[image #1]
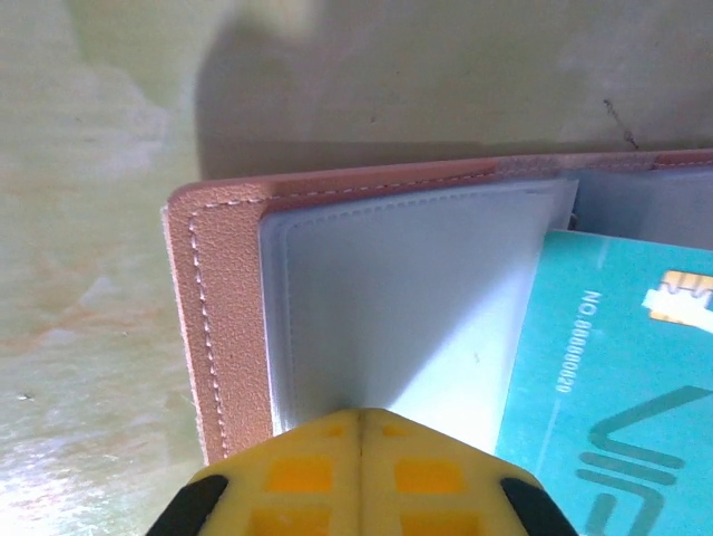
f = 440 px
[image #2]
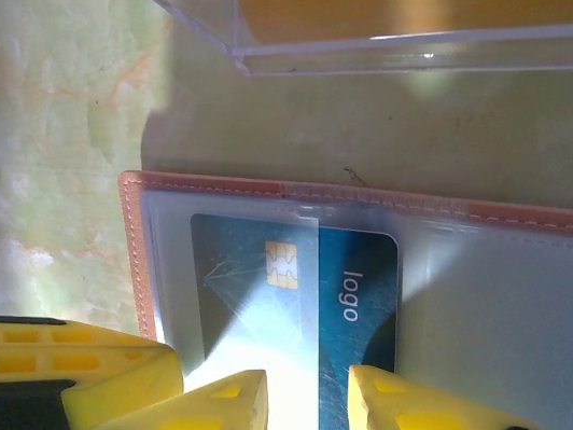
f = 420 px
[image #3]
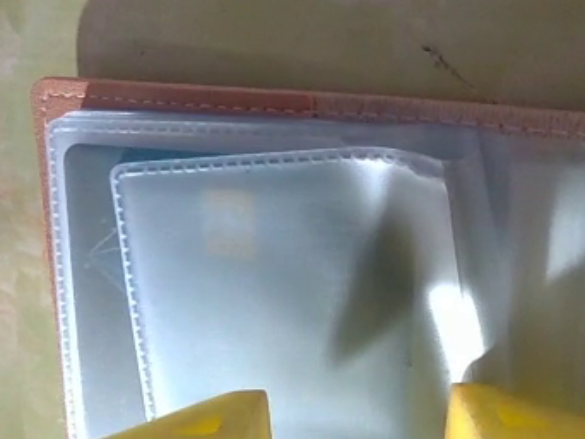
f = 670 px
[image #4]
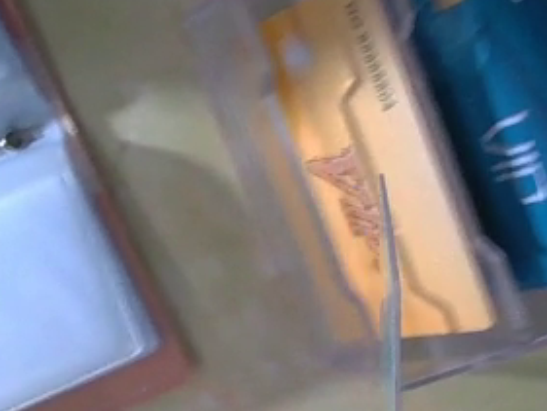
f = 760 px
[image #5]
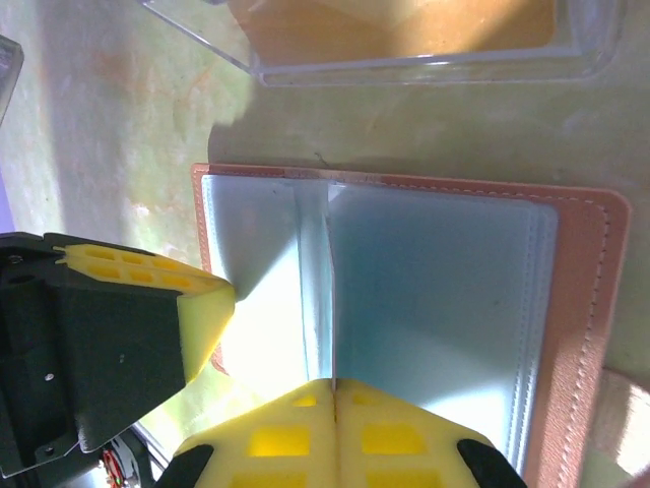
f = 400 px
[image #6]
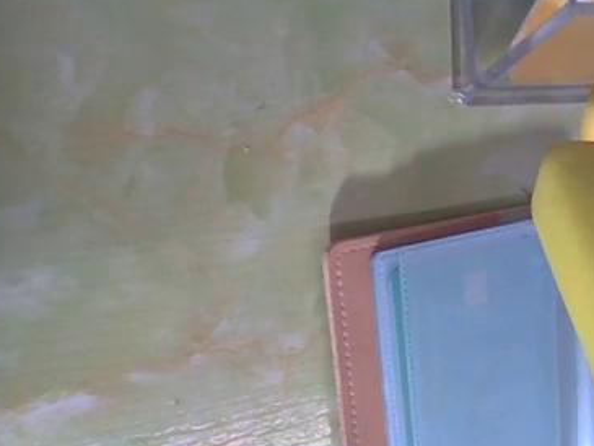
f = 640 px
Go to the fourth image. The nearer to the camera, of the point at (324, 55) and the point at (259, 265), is the point at (324, 55).
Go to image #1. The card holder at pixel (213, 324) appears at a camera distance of 3 in.
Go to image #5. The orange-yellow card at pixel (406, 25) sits 4 in from the camera.
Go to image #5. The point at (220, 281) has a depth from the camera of 6 in.
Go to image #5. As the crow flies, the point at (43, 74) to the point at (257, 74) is 10 in.
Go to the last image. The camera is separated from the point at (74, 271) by 6 in.
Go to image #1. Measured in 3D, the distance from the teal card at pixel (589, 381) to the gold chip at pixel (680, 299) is 1 in.
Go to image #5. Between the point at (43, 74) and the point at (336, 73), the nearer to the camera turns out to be the point at (336, 73).
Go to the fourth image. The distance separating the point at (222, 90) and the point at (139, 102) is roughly 1 in.
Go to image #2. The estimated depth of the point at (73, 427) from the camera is 3 in.
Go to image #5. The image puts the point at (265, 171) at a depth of 6 in.
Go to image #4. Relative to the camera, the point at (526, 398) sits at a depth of 9 in.
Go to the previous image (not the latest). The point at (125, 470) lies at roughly 14 in from the camera.
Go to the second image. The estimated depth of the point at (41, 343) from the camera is 4 in.
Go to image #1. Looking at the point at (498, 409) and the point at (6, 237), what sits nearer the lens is the point at (6, 237).
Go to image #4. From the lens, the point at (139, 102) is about 8 in away.
